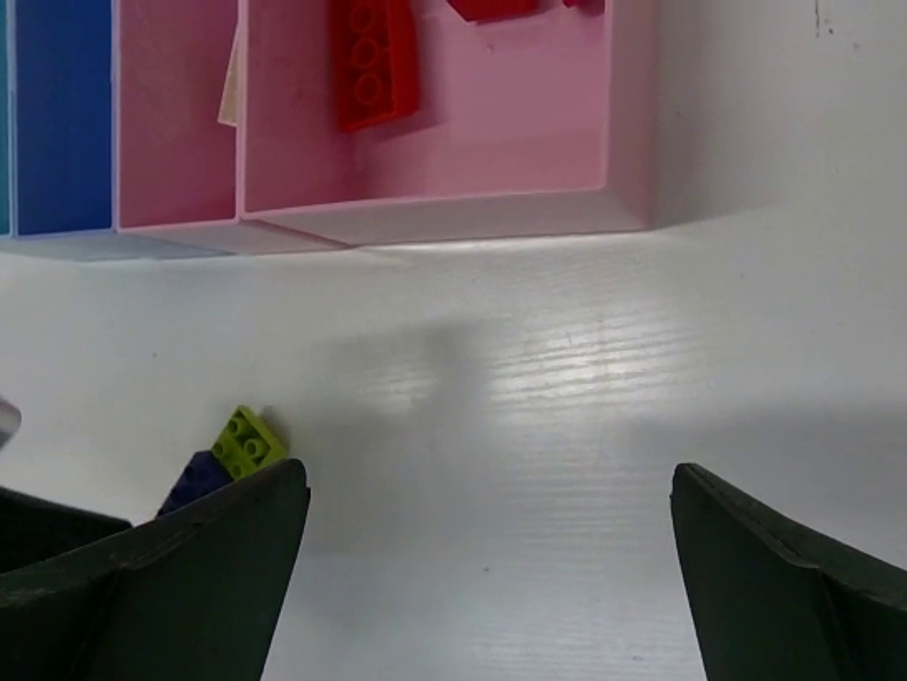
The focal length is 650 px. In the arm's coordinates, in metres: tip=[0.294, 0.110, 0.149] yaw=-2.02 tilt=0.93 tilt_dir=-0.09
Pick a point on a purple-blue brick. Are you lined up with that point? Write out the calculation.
Purple-blue brick: pixel (203, 477)
Where the gripper would land if lowered vertically: (637, 433)
Gap right in the picture ~ -0.222 m
Gap up in the picture ~ -0.030 m
Picture right, in the arm's axes = (cos(yaw), sin(yaw)) = (cos(-2.02), sin(-2.02)) = (-0.434, -0.901)
Picture up, in the arm's axes = (-sin(yaw), cos(yaw)) = (0.901, -0.434)
Move = gap right * picture right + gap up * picture up = -0.222 * (-0.434, -0.901) + (-0.030) * (0.901, -0.434) = (0.069, 0.213) m
Target = tip + move = (0.294, 0.110) + (0.069, 0.213) = (0.363, 0.323) m
Distance to move = sqrt(0.069**2 + 0.213**2) = 0.224 m
Lined up (within 0.02 m)? 0.224 >= 0.02, so no
